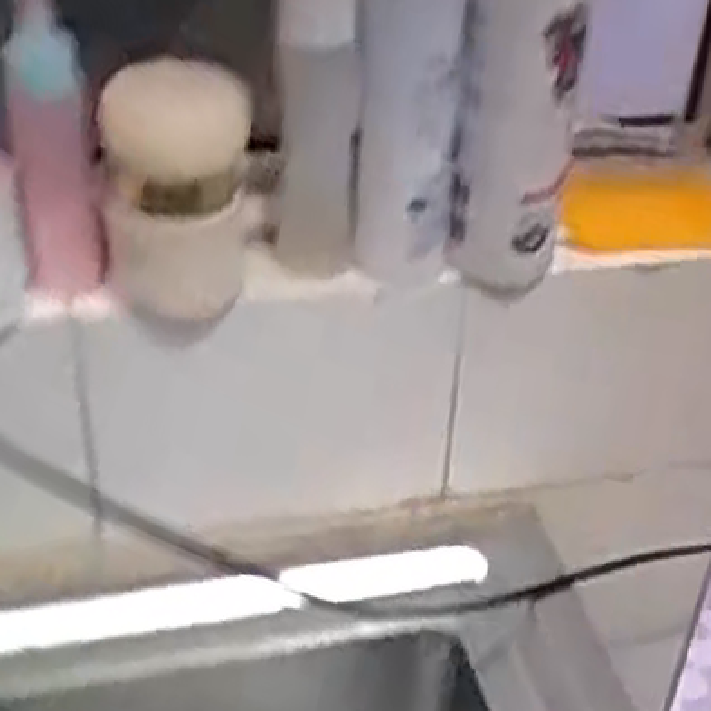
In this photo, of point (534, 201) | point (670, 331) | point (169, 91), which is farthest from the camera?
point (670, 331)

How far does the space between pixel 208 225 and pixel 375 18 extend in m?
0.125

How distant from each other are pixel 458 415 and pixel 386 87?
7.71 inches

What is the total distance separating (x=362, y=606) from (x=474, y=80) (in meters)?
0.290

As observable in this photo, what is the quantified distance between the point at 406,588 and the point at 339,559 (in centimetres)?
4.5

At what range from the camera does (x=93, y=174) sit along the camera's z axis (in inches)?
26.19

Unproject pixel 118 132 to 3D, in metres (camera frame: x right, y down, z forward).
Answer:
(-0.109, -0.101, 0.639)

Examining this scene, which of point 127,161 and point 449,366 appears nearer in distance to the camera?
point 127,161

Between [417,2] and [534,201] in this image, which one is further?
[534,201]

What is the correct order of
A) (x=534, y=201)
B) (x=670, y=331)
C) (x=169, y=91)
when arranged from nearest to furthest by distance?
(x=169, y=91)
(x=534, y=201)
(x=670, y=331)

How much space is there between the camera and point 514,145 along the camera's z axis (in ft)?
2.252

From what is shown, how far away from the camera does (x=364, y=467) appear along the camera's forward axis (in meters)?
0.764

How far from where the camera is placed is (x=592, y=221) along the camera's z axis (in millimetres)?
767

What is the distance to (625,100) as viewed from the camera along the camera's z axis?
1246 mm

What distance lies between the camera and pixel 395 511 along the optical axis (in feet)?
2.541

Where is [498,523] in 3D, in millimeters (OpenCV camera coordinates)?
(88, 103, 799)

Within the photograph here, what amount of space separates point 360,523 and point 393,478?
0.108 ft

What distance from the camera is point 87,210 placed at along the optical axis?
0.677 metres

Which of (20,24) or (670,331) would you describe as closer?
(20,24)

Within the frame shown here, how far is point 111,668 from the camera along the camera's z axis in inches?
29.31

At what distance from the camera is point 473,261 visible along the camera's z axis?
72.3 cm

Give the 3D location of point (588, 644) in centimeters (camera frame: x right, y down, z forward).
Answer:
(13.5, 16.6, 73.9)

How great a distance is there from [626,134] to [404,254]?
0.162m
